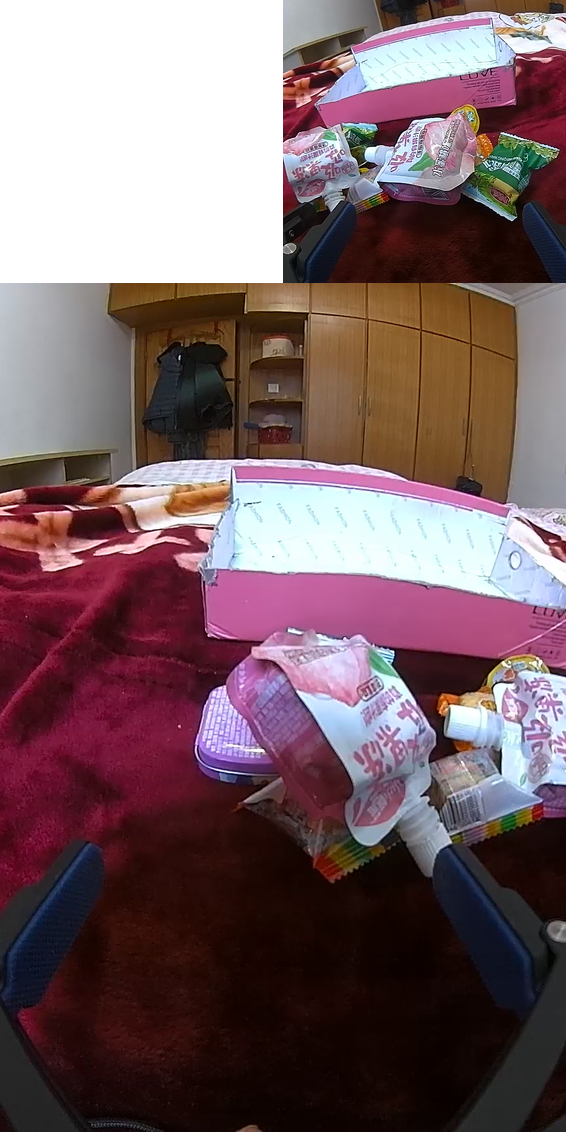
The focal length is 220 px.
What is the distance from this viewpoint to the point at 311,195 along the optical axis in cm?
17.6

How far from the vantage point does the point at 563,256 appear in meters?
0.060

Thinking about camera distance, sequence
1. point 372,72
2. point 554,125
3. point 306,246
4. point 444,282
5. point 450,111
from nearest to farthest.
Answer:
point 306,246
point 444,282
point 554,125
point 450,111
point 372,72

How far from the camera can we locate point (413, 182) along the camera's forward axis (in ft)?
0.463

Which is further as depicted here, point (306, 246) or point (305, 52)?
point (305, 52)

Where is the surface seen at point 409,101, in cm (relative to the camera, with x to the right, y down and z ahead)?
(-1.9, -4.9, 26.4)

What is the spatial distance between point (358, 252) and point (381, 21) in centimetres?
377.7

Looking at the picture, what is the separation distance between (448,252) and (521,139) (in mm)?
102

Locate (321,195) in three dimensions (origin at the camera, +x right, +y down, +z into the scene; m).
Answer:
(-0.094, 0.049, 0.178)

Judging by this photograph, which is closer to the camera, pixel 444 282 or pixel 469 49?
pixel 444 282

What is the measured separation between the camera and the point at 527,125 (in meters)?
0.213

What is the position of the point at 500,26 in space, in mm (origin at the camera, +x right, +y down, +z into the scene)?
(316, -490, 790)

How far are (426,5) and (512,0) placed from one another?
4.283 feet

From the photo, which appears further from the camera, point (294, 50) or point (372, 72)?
point (294, 50)

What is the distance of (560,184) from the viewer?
0.131 m

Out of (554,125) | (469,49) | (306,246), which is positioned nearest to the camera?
(306,246)

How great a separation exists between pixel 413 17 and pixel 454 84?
10.995 ft

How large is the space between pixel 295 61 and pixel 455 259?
65.18 inches

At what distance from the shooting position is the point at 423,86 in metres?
0.247

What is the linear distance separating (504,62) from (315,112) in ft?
1.125

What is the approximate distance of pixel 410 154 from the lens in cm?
16.2

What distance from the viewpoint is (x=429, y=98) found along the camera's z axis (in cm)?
25.7

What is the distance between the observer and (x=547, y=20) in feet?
2.492
